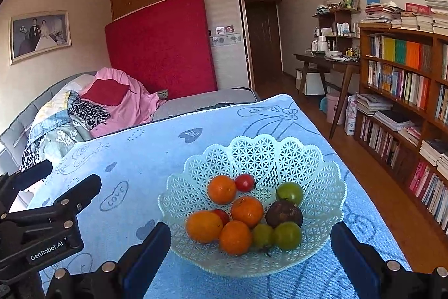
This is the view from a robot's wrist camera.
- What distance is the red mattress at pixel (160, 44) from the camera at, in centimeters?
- around 246.7 centimeters
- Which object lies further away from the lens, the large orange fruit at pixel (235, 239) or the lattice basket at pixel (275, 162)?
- the lattice basket
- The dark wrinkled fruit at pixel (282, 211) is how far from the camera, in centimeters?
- around 21.6 centimeters
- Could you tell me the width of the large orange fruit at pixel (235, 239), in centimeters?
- around 3.3 centimeters
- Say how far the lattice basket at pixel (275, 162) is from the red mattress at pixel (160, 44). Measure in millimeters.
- around 3239 millimeters
